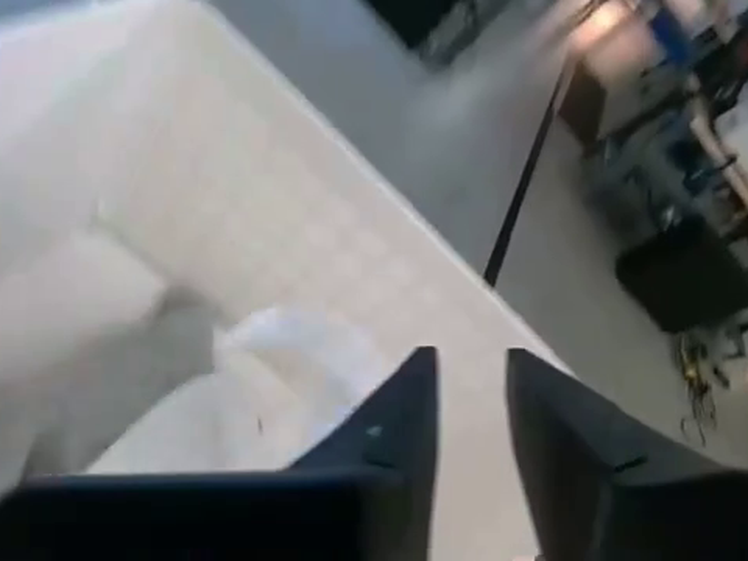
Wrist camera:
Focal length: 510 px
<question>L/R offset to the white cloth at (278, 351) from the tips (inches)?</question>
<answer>Left: 5.5 inches</answer>
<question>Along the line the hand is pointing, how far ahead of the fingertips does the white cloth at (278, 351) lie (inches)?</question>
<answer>10.7 inches</answer>
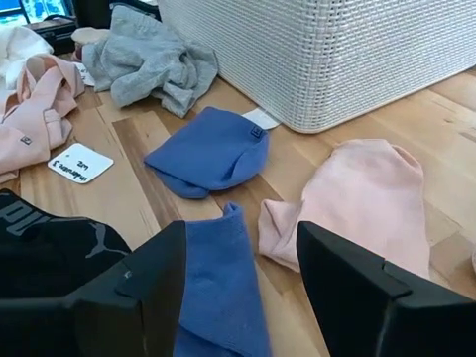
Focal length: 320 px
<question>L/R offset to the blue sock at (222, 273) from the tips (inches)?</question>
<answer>Left: 0.3 inches</answer>
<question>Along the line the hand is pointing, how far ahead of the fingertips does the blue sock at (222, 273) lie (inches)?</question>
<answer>2.3 inches</answer>
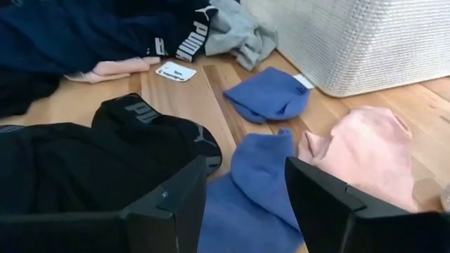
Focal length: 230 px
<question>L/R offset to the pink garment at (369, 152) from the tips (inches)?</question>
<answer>Right: 4.9 inches</answer>
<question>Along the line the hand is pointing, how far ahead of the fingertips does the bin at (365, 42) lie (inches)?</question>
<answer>6.4 inches</answer>
